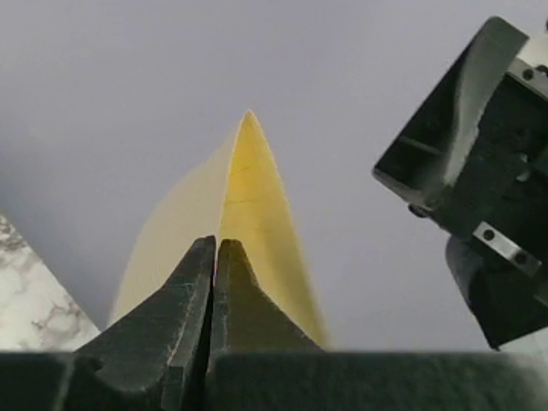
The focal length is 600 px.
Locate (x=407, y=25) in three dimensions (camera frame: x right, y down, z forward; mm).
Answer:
(145, -198, 650)

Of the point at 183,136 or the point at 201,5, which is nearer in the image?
the point at 201,5

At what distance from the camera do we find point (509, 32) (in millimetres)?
295

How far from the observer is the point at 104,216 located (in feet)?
2.45

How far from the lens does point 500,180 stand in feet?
1.01

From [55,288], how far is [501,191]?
576 millimetres

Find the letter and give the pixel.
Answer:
(248,203)

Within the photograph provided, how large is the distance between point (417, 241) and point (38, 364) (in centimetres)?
72.8

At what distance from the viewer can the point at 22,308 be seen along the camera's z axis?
653 millimetres

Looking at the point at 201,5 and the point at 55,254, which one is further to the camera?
the point at 55,254

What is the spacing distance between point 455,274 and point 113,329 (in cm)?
36.8

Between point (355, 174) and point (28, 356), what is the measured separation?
0.69 m

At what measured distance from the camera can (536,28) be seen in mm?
644

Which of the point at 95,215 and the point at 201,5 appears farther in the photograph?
the point at 95,215

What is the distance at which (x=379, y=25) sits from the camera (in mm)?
652

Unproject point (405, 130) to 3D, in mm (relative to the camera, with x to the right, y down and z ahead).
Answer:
(67, -39, 306)

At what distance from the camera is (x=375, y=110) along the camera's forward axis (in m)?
0.68

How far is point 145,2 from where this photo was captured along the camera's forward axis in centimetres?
65.7
